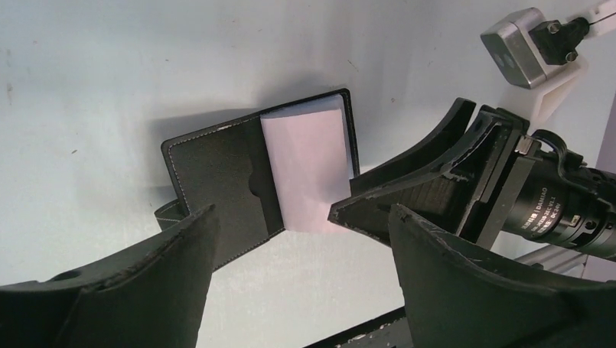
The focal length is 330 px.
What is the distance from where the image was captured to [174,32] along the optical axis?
0.208 meters

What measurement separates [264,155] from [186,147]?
2.35 inches

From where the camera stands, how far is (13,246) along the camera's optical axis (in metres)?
0.193

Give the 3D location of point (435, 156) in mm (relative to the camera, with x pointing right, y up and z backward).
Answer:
(95, 13, -245)

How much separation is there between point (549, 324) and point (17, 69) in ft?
0.803

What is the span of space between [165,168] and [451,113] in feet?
0.688

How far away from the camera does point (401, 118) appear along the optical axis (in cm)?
32.7

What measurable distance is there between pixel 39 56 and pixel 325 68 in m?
0.188

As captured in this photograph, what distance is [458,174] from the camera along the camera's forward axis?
194 millimetres

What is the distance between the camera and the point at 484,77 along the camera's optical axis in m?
0.378

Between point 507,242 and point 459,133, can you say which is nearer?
point 459,133

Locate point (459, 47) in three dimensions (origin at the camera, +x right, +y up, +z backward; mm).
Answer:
(160, 134, -345)

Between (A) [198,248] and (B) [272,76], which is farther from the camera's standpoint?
(B) [272,76]

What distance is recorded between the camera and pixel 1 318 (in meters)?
0.047

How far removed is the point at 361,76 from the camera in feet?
0.952

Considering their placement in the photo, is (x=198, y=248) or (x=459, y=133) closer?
(x=198, y=248)

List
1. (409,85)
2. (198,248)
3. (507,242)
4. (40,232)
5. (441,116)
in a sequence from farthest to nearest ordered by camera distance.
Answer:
(507,242), (441,116), (409,85), (40,232), (198,248)

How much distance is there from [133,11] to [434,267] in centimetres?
21.3

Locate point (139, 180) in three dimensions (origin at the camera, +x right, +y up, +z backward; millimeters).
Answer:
(-113, -5, -219)

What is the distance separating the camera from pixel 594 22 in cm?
16.9

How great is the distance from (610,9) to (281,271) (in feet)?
0.919

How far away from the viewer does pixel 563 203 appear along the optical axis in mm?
198

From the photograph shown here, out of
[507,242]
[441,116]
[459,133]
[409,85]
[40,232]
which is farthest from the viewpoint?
[507,242]
